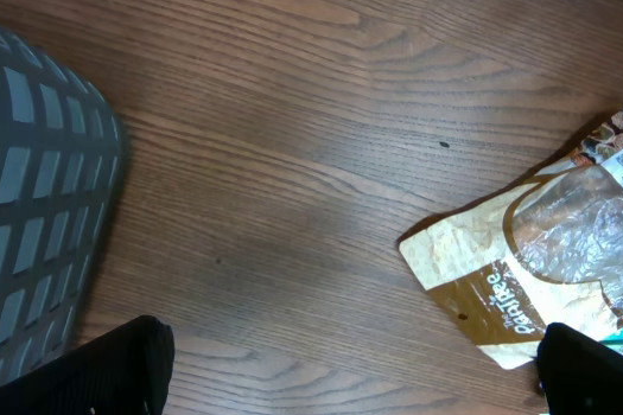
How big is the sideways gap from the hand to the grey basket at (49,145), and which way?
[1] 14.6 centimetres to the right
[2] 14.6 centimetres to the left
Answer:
2
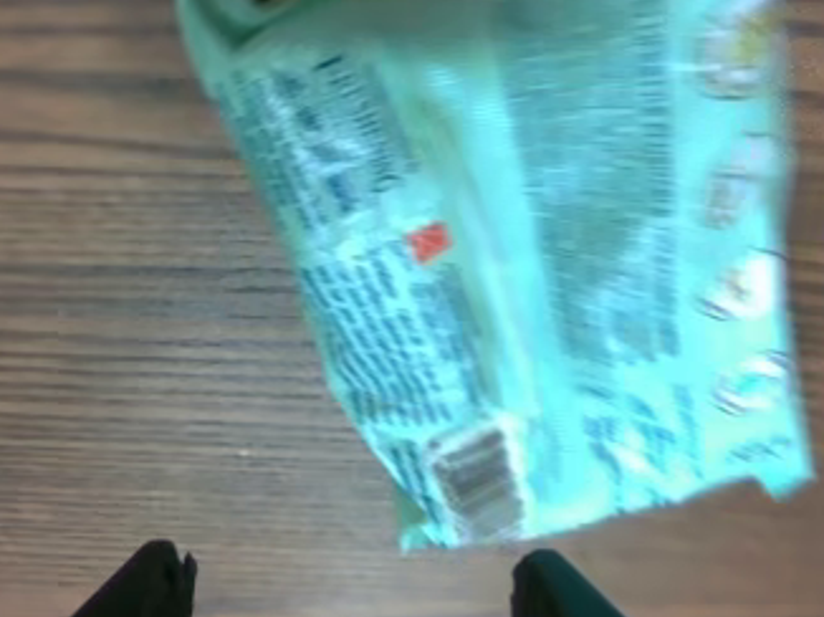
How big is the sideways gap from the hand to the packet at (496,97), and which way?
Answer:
1.5 centimetres to the right.
